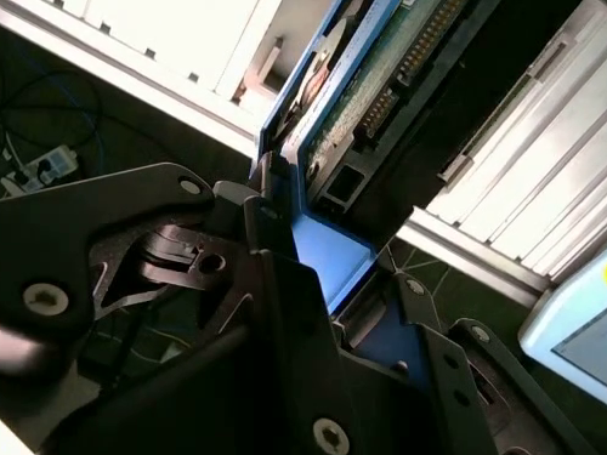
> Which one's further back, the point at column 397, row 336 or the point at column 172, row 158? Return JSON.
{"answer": "point at column 172, row 158"}
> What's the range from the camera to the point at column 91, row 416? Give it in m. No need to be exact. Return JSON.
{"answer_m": 0.06}
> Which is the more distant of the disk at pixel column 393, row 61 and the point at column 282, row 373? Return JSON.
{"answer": "disk at pixel column 393, row 61"}
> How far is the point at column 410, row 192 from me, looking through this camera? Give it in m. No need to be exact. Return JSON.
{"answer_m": 0.13}
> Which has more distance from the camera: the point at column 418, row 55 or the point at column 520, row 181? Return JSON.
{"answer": "point at column 520, row 181"}
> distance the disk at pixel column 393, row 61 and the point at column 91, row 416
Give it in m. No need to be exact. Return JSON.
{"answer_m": 0.11}
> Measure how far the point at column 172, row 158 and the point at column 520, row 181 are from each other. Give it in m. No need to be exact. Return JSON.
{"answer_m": 1.04}
